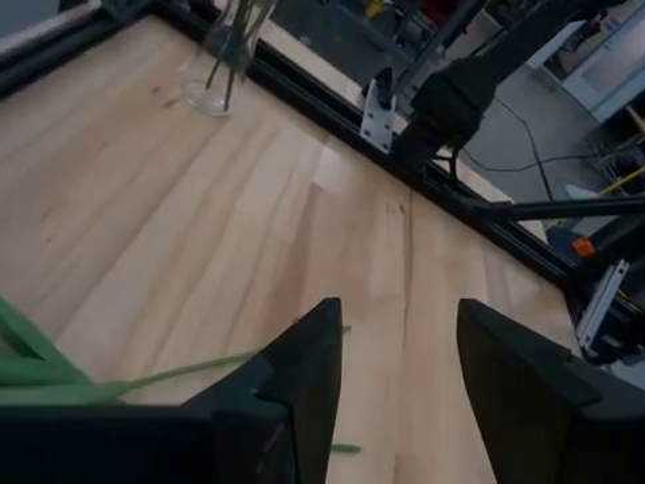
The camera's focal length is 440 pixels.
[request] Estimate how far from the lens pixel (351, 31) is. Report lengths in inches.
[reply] 126.0 in
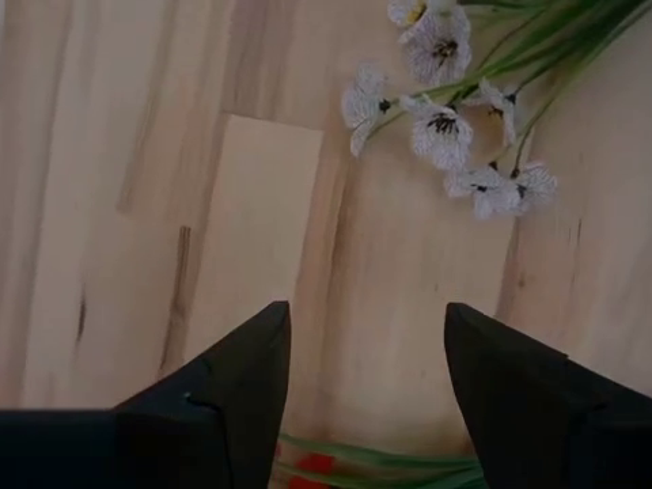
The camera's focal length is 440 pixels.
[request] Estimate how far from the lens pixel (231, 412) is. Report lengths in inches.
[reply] 2.4 in
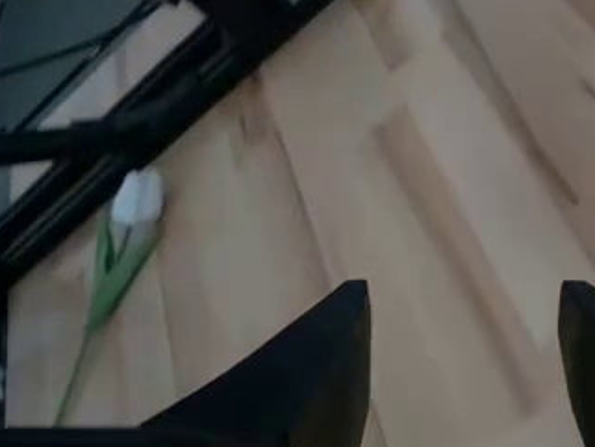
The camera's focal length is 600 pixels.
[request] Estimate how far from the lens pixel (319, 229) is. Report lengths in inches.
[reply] 15.2 in
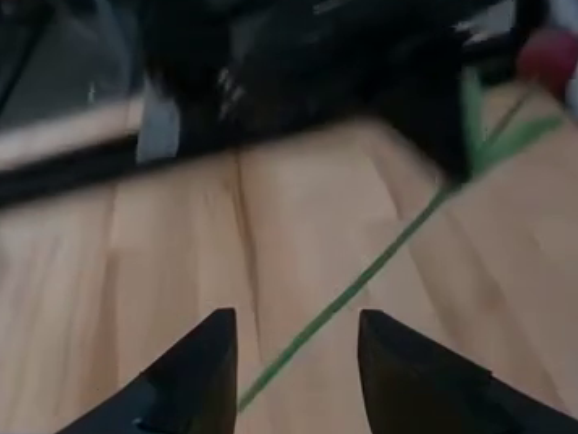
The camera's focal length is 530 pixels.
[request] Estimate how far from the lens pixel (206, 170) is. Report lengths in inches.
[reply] 23.0 in
